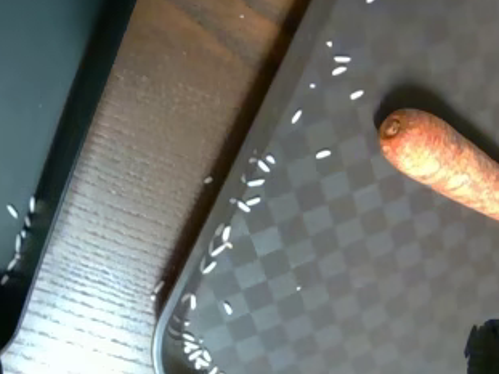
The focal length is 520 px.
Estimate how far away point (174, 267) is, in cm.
23.0
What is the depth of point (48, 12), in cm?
18.8
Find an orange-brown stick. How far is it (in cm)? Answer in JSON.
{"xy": [427, 150], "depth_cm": 21.1}
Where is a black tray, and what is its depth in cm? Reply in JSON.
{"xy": [10, 20], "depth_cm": 18.7}
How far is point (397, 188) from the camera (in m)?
0.240
